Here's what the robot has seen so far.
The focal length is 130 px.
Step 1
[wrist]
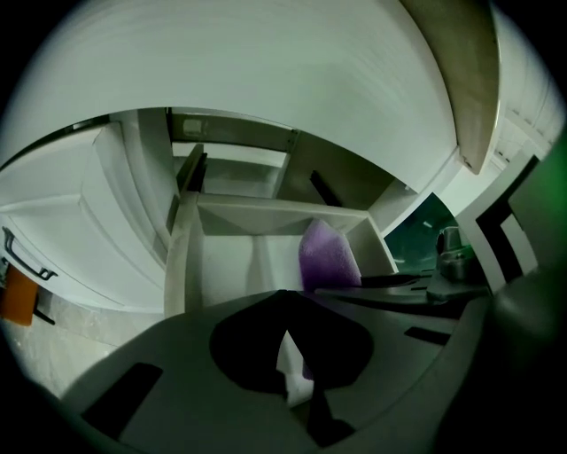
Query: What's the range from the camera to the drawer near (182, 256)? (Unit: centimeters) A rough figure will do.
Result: About 8 centimeters
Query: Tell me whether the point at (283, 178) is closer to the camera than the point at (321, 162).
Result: No
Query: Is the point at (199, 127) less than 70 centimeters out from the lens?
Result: Yes
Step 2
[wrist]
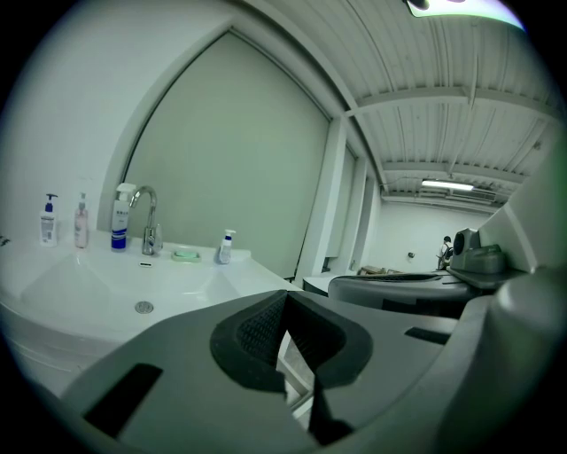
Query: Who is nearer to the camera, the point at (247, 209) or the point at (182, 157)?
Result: The point at (182, 157)
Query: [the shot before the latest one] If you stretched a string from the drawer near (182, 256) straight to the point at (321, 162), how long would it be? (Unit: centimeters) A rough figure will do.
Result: About 36 centimeters
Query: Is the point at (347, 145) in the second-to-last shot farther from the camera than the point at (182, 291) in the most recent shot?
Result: No
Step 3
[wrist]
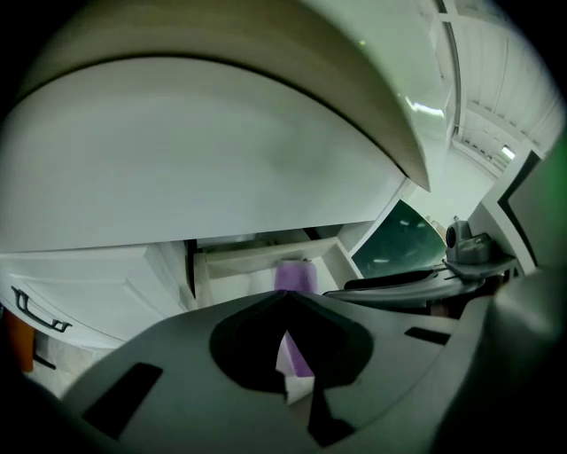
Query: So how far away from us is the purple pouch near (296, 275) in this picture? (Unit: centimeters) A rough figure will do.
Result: About 19 centimeters
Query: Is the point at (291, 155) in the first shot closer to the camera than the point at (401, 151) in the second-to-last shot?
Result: Yes
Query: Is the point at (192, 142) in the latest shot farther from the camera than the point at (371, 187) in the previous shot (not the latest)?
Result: No
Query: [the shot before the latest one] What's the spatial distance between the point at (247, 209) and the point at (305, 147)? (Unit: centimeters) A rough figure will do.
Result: About 89 centimeters
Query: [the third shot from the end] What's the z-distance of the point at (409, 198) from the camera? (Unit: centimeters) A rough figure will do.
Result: About 15 centimeters
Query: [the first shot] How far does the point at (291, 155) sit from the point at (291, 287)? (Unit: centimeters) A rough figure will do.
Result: About 45 centimeters
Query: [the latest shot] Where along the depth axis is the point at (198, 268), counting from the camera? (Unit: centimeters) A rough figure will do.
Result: About 13 centimeters
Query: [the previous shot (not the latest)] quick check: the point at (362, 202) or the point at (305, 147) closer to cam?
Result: The point at (305, 147)
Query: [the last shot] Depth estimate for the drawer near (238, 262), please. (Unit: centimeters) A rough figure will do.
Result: About 17 centimeters
